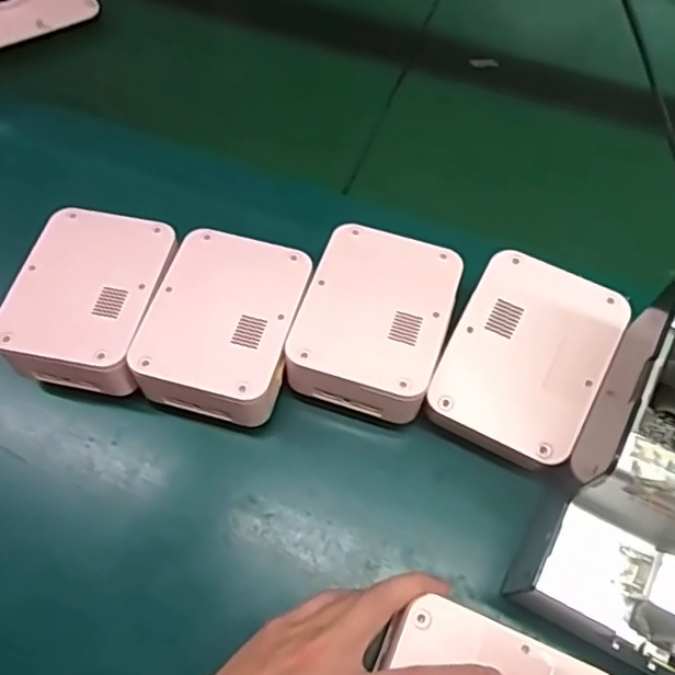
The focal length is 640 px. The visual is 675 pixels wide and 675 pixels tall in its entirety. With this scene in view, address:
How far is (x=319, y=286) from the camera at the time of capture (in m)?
0.45

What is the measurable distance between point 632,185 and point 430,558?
1.353ft

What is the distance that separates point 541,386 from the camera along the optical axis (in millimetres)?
417

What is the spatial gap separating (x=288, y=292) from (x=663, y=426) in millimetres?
256

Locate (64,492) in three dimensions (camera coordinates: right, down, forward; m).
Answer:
(-0.196, 0.111, 0.449)

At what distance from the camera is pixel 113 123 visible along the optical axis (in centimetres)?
65.6

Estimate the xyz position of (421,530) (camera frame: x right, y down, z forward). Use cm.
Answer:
(5.7, 13.1, 42.9)

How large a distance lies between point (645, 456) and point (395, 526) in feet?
0.60

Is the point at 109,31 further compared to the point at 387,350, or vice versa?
the point at 109,31

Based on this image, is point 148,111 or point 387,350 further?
point 148,111

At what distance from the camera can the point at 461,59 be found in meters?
0.65

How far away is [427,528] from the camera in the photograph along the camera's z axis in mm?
430

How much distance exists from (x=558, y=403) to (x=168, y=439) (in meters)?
0.27

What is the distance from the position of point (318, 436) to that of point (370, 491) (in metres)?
0.05

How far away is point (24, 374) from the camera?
449 millimetres

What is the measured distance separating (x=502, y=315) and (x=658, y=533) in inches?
6.33

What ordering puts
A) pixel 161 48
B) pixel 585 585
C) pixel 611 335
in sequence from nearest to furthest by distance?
pixel 585 585, pixel 611 335, pixel 161 48

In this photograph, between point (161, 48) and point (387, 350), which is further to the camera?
point (161, 48)

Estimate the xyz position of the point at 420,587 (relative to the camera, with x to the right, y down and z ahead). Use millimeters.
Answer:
(48, 146, 369)

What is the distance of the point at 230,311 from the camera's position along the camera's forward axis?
1.429 feet

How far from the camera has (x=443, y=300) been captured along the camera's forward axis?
0.44m

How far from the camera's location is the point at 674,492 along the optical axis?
293 millimetres

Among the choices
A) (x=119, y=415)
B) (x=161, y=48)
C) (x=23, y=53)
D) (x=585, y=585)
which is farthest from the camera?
(x=161, y=48)
